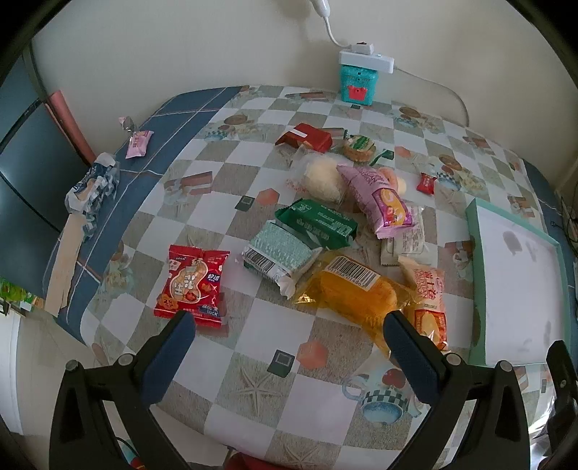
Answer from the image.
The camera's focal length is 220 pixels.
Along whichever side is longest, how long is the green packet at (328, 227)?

Around 3.0 in

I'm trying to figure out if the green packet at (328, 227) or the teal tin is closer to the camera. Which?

The green packet

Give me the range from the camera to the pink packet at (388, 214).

Around 7.8 in

